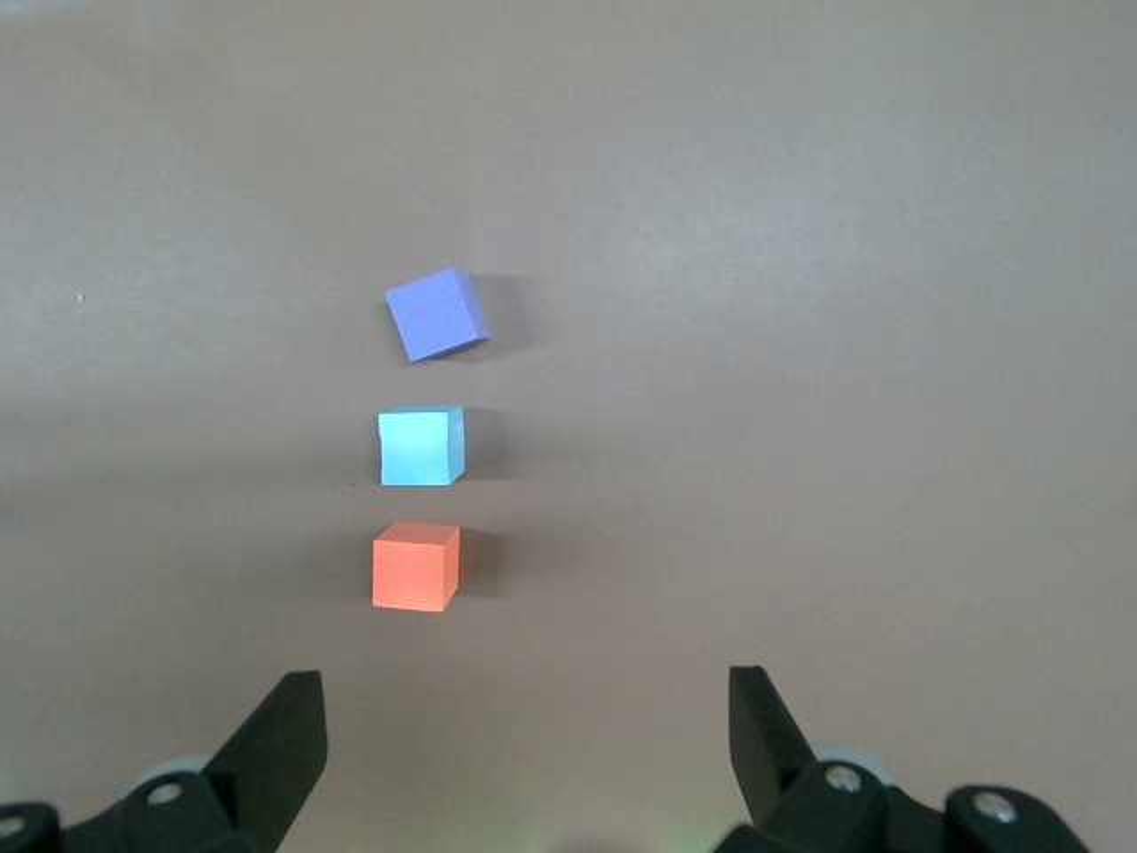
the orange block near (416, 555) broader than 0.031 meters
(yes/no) Yes
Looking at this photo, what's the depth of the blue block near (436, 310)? About 0.552 meters
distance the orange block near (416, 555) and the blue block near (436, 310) About 0.210 meters
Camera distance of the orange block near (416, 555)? About 0.593 meters
